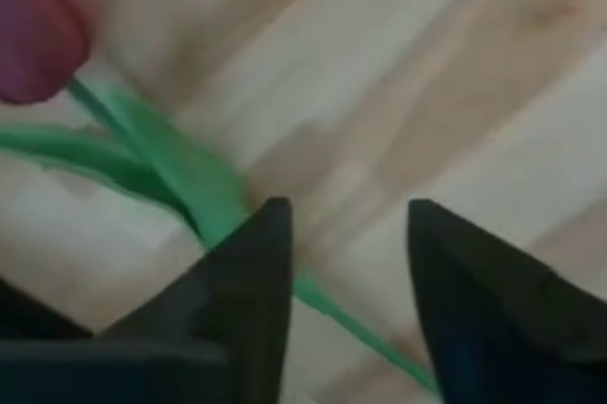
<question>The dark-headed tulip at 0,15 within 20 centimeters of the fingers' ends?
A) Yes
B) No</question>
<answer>A)</answer>
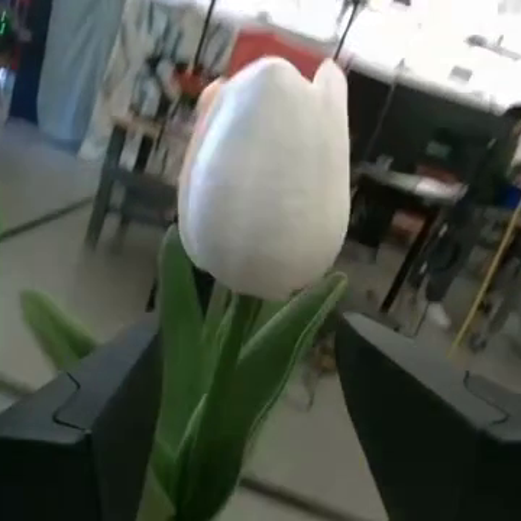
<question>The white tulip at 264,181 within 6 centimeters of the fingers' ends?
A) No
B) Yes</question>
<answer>B)</answer>
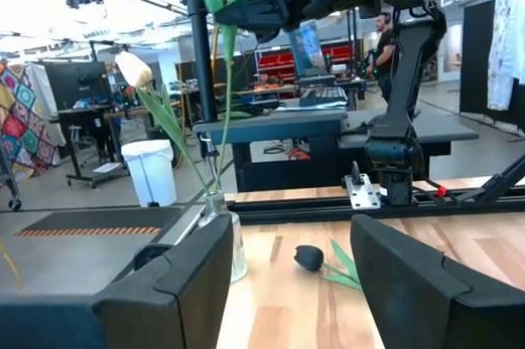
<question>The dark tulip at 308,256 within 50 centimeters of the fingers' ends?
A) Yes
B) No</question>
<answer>A)</answer>
